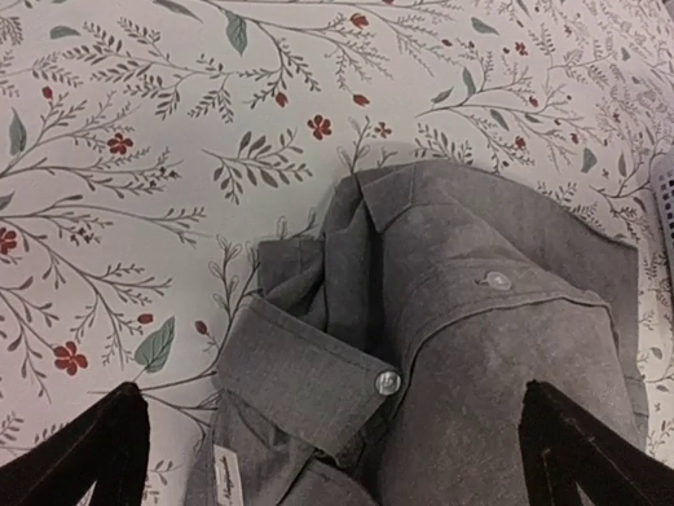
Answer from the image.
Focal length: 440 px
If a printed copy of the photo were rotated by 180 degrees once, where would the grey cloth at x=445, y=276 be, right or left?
Left.
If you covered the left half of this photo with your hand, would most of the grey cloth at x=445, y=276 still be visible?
Yes.
